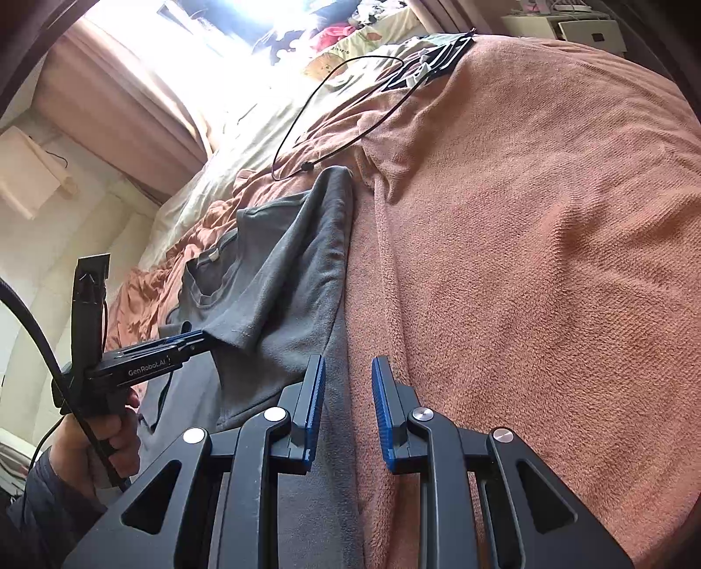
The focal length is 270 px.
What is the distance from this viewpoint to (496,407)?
0.378ft

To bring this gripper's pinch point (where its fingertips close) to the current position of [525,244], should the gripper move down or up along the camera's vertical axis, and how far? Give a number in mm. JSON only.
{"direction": "up", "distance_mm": 66}

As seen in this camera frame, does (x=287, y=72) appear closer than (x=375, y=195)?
No

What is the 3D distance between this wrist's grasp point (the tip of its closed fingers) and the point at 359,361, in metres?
0.045

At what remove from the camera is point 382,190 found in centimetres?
24.6

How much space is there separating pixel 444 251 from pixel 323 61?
137.4 cm

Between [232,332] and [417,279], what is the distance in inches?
6.38

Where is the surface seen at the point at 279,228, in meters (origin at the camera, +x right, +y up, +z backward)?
(-0.083, 0.084, -0.331)

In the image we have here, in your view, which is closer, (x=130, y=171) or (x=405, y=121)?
(x=405, y=121)

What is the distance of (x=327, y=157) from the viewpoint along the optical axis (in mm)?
321

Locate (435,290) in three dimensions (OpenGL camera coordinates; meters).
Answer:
(0.056, 0.003, -0.167)

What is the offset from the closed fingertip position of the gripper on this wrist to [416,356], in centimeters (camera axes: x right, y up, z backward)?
(4.1, 0.0, -2.9)

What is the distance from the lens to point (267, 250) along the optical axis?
0.340 meters

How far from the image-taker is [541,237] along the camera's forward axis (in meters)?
0.127

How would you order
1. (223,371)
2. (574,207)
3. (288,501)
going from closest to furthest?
(574,207) → (288,501) → (223,371)

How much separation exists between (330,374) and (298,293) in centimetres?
8.6

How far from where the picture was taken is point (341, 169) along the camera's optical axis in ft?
0.872

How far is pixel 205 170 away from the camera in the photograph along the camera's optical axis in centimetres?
100.7

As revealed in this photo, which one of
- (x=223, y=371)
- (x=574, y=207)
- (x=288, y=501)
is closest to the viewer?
(x=574, y=207)

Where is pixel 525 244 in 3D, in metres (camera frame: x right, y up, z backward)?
(0.105, 0.029, -0.135)

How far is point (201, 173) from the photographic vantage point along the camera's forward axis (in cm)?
108.1

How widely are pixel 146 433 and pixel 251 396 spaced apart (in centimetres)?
28.9

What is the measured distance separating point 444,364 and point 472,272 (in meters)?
0.058

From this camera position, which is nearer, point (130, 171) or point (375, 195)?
point (375, 195)

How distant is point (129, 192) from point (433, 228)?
6.697 ft

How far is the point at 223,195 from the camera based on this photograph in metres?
0.732

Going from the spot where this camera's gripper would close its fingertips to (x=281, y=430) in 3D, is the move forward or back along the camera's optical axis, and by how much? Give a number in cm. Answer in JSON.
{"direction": "back", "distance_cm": 5.6}
